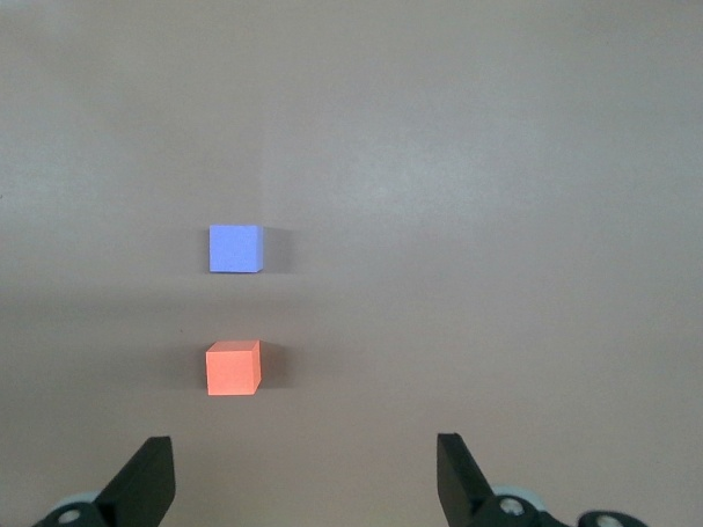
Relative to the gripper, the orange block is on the left.
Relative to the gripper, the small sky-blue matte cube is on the left.
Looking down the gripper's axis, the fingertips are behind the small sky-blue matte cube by 41.6 cm.
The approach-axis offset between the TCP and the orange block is 42.0 cm.
